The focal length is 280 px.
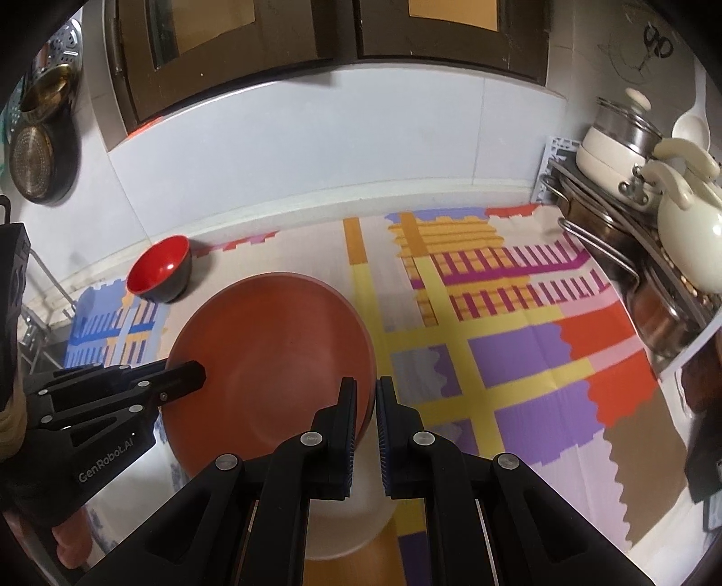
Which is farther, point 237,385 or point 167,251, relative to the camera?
point 167,251

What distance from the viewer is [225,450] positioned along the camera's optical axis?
0.13 m

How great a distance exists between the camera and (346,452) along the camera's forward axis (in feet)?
0.24

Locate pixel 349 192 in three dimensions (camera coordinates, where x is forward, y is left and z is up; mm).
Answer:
(402, 24, 182)

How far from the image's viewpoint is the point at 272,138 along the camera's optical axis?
1.033 feet

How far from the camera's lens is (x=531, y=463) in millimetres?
197

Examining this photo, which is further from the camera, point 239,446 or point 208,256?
point 208,256

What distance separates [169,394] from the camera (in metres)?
0.12

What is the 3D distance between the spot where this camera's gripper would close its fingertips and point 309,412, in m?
0.05

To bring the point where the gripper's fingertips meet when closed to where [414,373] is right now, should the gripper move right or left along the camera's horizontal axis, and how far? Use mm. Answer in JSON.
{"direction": "right", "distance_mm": 48}

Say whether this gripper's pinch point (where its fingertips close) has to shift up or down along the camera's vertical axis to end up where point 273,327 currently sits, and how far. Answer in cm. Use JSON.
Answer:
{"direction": "up", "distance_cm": 2.5}

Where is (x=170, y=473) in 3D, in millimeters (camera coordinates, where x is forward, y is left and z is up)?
(185, 189, -159)

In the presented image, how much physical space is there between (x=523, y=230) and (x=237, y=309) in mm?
447

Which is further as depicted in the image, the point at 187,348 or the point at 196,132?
the point at 196,132

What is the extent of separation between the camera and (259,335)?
0.553ft

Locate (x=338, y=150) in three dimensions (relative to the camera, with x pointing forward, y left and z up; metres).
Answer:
(0.350, 0.038, 0.228)

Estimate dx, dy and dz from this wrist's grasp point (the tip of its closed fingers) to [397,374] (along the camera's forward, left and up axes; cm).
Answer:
(14.1, -3.0, -2.7)

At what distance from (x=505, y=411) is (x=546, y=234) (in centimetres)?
33.3

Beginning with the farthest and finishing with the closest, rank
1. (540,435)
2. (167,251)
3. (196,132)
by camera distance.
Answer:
(167,251), (196,132), (540,435)

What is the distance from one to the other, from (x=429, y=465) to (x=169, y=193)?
0.48m

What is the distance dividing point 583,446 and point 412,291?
273 millimetres

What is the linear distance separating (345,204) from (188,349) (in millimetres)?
328

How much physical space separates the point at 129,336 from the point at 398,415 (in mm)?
442

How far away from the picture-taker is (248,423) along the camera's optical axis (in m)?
0.15

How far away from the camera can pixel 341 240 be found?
0.40 meters

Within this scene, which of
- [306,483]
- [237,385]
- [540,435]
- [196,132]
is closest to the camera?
[306,483]

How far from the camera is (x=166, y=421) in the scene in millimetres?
117
